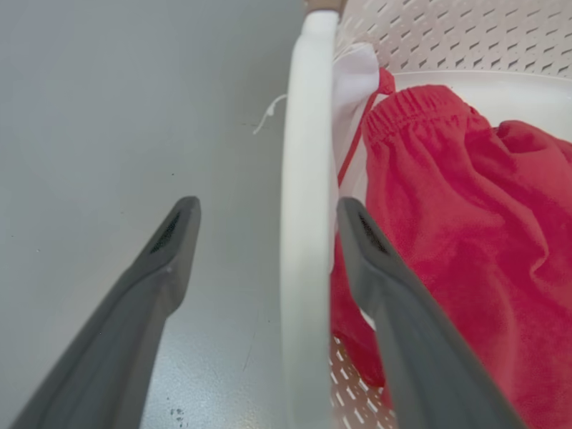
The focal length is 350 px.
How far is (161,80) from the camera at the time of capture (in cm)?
21.7

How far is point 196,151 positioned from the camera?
0.736 ft

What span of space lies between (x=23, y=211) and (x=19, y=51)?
0.10m

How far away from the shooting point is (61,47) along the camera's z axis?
8.15 inches

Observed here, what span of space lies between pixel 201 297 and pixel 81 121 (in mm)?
140

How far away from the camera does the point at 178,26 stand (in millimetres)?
216

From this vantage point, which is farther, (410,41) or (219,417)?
(219,417)

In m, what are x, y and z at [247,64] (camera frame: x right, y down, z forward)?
(-0.025, -0.100, 0.224)

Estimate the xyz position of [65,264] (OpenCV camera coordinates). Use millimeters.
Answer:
(-144, 33, 218)

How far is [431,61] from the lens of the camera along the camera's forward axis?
19.8cm

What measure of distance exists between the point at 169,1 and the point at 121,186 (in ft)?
0.41

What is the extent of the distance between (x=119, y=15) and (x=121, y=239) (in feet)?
0.48

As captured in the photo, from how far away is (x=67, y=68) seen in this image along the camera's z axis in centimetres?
20.9

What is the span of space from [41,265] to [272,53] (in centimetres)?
20.6

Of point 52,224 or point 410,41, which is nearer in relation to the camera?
point 410,41

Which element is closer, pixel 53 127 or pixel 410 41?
pixel 410 41

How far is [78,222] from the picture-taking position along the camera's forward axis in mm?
217

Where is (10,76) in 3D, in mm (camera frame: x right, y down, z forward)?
(-179, -89, 204)

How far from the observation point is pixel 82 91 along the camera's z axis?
0.21m

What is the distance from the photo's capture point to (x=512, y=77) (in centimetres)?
21.9

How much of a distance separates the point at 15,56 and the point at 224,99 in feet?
0.46
